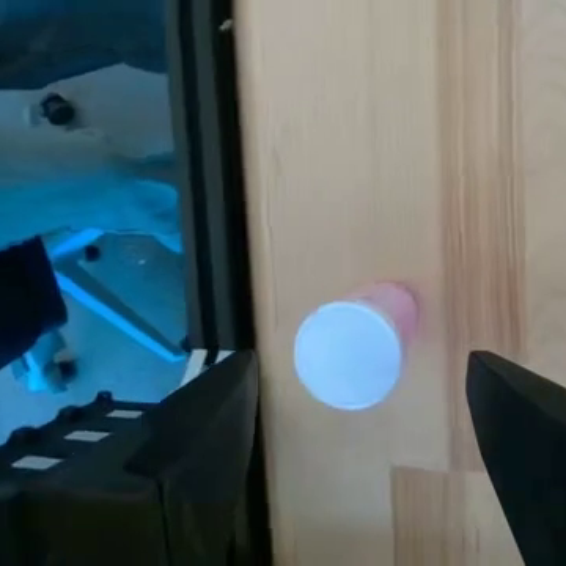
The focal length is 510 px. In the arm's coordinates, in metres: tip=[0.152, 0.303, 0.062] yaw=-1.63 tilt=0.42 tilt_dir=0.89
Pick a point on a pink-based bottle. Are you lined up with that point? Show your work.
Pink-based bottle: pixel (352, 346)
Going straight down, the gripper lands at: (386, 352)
Offset right in the image ≈ -0.007 m
Offset up in the image ≈ 0.002 m
Image right, in the arm's axes = (cos(yaw), sin(yaw)) = (cos(-1.63), sin(-1.63)) = (-0.059, -0.998)
Image up, in the arm's axes = (-sin(yaw), cos(yaw)) = (0.998, -0.059)
Move = offset right · image right + offset up · image up = -0.007 · (-0.059, -0.998) + 0.002 · (0.998, -0.059) = (0.002, 0.007) m
New position = tip + move = (0.152, 0.303) + (0.002, 0.007) = (0.154, 0.310) m
Length of the move = √(0.002² + 0.007²) = 0.007 m
Lined up (within 0.02 m)? 0.007 < 0.02, so yes
